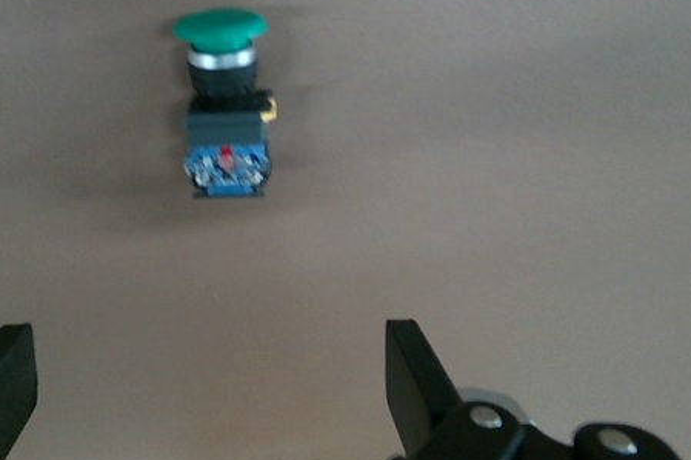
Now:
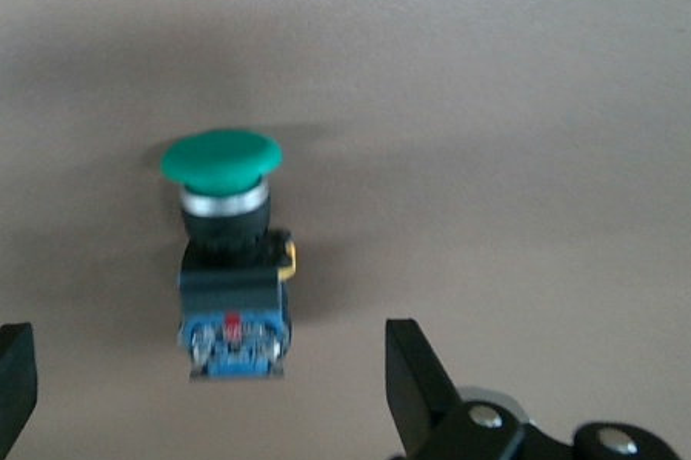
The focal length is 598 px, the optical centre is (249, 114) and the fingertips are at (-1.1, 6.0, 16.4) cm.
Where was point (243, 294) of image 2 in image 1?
[235, 131]
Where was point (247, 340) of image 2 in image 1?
[237, 168]
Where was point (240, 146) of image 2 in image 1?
[235, 17]
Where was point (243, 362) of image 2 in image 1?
[234, 184]
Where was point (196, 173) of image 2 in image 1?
[200, 34]
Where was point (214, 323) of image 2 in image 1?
[212, 154]
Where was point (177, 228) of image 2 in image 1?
[185, 86]
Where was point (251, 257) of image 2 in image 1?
[241, 104]
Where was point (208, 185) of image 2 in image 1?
[210, 43]
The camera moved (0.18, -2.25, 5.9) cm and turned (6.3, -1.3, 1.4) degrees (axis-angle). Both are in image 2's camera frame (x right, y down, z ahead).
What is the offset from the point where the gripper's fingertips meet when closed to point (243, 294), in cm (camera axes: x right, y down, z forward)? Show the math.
In image 1: (235, 131)
Lens distortion: small
Corrected for the turn = (235, 131) rotated by (-6.3, 1.3, -1.4) degrees = (250, 197)
Parallax in y = 197 − 294 = -97 px
Pixels from centre = 197 − 114 = 83 px
Depth = (focal length × move down − pixels from centre × move ahead) / parallax = (598 × (-2.25) − 83 × 5.9) / (-97) = (-1345.5 − 489.7) / (-97) = -1835.2 / (-97) = 18.9 cm
Right of the camera = (x − centre x) × depth / focal length = (243 − 249) × 18.9 / 598 = -0.2 cm
Down from the camera = (y − centre y) × depth / focal length = (294 − 114) × 18.9 / 598 = 5.7 cm
Offset = (right, down, depth) − fingertips = (-0.2, 5.7, 18.9) − (-1.1, 6.0, 16.4) = (0.9, -0.3, 2.5) cm
Would closing now pinch that exact spot? no
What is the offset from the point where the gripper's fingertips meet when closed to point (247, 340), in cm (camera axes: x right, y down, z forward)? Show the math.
In image 1: (237, 168)
Lens distortion: small
Corrected for the turn = (237, 168) rotated by (-6.3, 1.3, -1.4) degrees = (253, 235)
Parallax in y = 235 − 340 = -105 px
Pixels from centre = 235 − 114 = 121 px
Depth = (focal length × move down − pixels from centre × move ahead) / parallax = (598 × (-2.25) − 121 × 5.9) / (-105) = (-1345.5 − 713.9) / (-105) = -2059.4 / (-105) = 19.6 cm
Right of the camera = (x − centre x) × depth / focal length = (247 − 249) × 19.6 / 598 = -0.1 cm
Down from the camera = (y − centre y) × depth / focal length = (340 − 114) × 19.6 / 598 = 7.4 cm
Offset = (right, down, depth) − fingertips = (-0.1, 7.4, 19.6) − (-1.1, 6.0, 16.4) = (1.0, 1.4, 3.2) cm
Would closing now pinch that exact spot? no
